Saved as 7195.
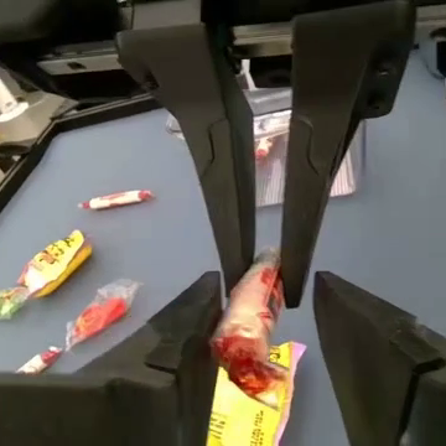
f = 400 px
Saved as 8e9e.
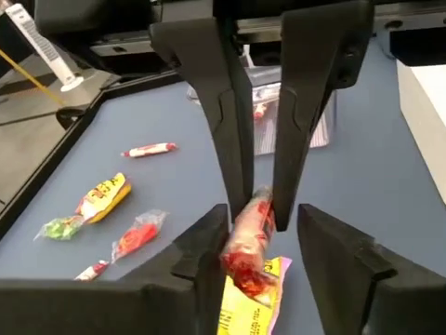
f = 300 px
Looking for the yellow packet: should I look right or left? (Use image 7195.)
left
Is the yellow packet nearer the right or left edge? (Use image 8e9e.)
left
